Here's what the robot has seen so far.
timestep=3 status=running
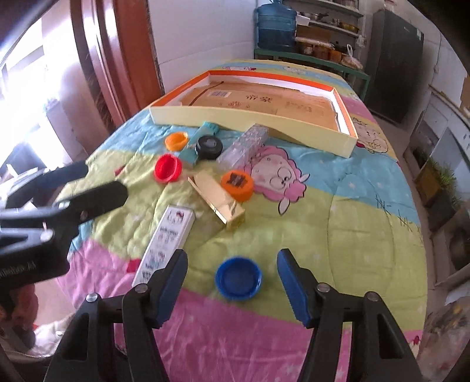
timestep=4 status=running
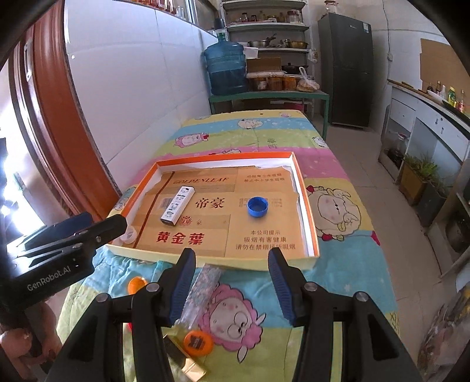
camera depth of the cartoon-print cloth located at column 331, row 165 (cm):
35
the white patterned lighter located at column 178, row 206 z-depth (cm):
28
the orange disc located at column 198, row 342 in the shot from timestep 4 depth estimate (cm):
14
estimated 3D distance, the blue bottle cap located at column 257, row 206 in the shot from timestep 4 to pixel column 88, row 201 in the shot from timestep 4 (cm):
35
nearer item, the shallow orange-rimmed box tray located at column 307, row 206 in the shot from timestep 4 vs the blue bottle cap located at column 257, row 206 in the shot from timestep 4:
shallow orange-rimmed box tray
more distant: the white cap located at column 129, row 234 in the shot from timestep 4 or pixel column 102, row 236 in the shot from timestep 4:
white cap located at column 129, row 234 in the shot from timestep 4
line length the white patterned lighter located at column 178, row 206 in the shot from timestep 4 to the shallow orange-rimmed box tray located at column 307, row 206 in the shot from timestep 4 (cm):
20
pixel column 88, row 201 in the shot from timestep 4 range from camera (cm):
30
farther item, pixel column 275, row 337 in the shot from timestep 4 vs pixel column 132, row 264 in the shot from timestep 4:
pixel column 132, row 264 in the shot from timestep 4
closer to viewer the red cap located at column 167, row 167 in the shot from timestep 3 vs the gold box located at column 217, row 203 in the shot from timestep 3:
gold box
